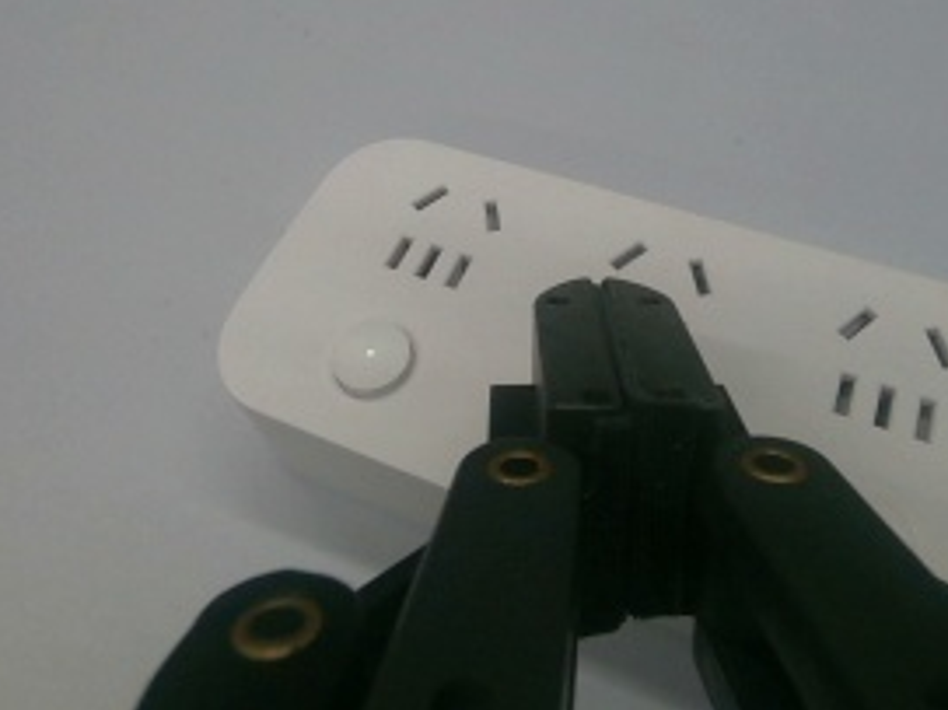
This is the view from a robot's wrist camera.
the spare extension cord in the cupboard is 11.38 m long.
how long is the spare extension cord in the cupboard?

the spare extension cord is 11.38 m long.

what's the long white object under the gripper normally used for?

plugging in several electrical devices

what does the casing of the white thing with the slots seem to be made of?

white plastic

How broad is the round white button at column 369, row 358?

around 14 mm

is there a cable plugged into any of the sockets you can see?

no, none that i can see

